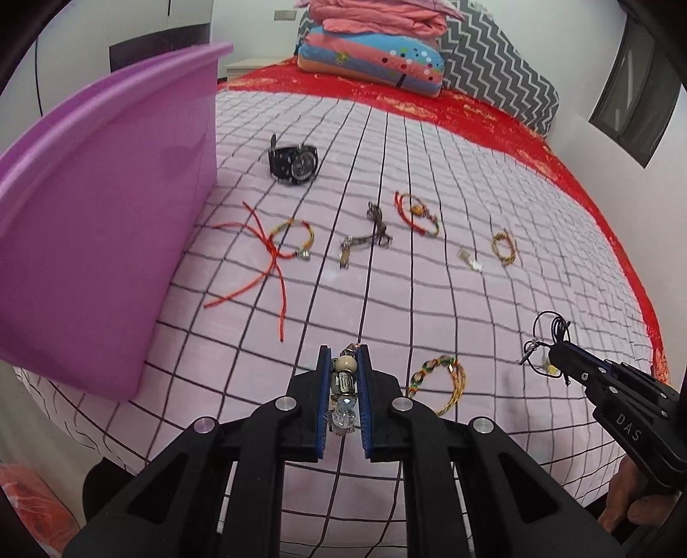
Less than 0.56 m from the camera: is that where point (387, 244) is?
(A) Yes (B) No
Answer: A
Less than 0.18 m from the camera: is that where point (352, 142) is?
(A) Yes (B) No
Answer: B
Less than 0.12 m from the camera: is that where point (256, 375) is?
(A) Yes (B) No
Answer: B
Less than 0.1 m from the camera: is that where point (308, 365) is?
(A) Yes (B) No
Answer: B
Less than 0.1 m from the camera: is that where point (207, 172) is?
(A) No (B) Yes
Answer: A
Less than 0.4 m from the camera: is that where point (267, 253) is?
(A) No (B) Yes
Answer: B
